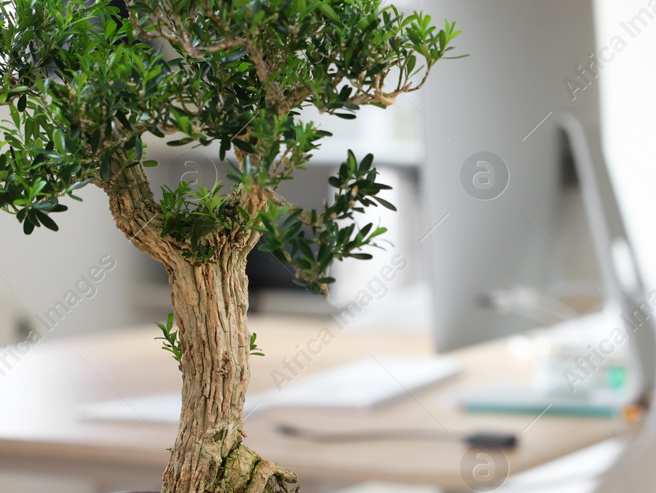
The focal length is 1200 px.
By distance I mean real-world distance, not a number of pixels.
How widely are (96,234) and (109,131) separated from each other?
333 centimetres

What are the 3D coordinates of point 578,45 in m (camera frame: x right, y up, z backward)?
(0.36, 0.29, -1.74)

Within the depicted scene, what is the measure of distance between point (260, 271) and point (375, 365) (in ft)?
5.96

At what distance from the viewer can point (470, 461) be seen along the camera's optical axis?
1.54 meters

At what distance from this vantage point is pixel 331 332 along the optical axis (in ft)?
8.94

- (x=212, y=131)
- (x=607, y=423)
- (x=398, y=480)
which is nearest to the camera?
(x=212, y=131)

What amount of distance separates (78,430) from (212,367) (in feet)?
3.41

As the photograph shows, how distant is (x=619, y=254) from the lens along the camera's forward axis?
78.3 inches

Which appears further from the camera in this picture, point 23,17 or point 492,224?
point 492,224

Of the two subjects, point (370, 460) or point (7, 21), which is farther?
point (370, 460)

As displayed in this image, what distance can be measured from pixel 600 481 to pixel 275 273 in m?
1.67

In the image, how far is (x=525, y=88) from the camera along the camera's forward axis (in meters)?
1.63

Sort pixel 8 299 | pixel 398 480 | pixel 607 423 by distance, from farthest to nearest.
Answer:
pixel 8 299 > pixel 607 423 > pixel 398 480

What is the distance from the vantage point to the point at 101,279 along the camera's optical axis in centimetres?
396

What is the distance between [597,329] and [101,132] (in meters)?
2.40

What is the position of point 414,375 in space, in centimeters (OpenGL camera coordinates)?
(15, -22, -208)

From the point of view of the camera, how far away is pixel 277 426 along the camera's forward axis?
172 cm

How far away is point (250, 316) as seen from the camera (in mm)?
3658

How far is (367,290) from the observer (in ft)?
11.9

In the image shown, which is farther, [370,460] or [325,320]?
[325,320]

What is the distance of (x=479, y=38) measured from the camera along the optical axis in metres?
1.55

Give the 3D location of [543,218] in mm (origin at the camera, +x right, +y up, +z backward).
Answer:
(309, 40, -1719)

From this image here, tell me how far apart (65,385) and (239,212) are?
4.88 ft
